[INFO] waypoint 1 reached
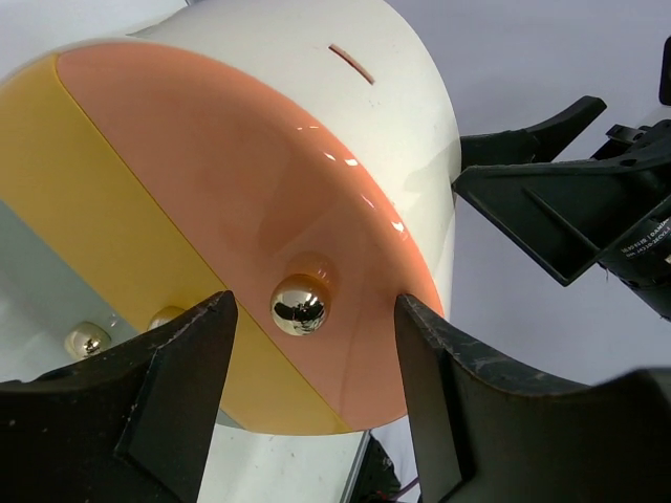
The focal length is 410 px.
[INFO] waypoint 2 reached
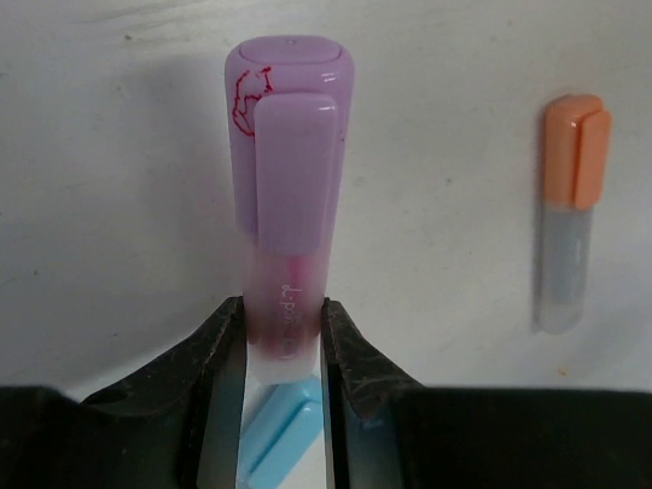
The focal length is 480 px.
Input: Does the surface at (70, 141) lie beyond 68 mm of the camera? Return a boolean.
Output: true
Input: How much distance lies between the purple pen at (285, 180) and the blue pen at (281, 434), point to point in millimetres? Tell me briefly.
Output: Roughly 112 mm.
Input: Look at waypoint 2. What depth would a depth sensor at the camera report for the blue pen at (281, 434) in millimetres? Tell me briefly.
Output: Around 173 mm.
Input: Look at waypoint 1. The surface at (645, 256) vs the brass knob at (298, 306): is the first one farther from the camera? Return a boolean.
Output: true
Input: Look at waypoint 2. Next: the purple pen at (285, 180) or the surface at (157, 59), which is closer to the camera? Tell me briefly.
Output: Going with the purple pen at (285, 180).
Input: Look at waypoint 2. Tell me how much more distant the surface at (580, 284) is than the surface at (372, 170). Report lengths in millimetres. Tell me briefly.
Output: Approximately 69 mm.
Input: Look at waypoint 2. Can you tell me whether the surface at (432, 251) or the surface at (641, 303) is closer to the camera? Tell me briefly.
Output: The surface at (432, 251), I think.
